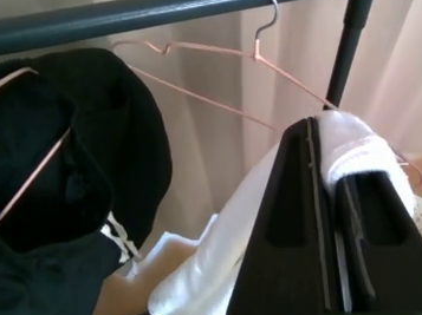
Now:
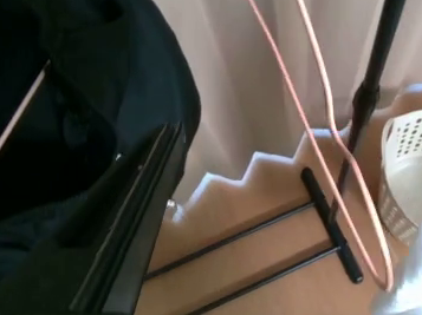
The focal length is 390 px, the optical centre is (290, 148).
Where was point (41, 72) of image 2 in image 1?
[58, 142]
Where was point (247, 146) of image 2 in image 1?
[207, 208]
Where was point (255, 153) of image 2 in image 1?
[214, 215]
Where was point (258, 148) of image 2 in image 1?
[216, 210]
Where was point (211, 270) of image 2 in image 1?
out of view
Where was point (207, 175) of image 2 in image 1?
[165, 234]
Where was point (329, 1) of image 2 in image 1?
[290, 91]
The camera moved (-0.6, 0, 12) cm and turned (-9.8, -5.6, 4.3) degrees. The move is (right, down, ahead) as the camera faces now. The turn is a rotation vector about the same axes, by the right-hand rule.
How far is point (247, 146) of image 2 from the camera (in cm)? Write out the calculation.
In image 1: (207, 208)
Lens distortion: small
Corrected for the turn = (207, 208) rotated by (9.8, 5.6, -4.3) degrees = (249, 145)
Disparity in x = 249 − 247 = 2 px, too small to triangulate
Depth ≈ 130.7 cm
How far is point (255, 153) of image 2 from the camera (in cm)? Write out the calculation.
In image 1: (214, 215)
Lens distortion: small
Corrected for the turn = (214, 215) rotated by (9.8, 5.6, -4.3) degrees = (256, 151)
Disparity in y = 151 − 153 = -2 px, too small to triangulate
Depth ≈ 144.1 cm
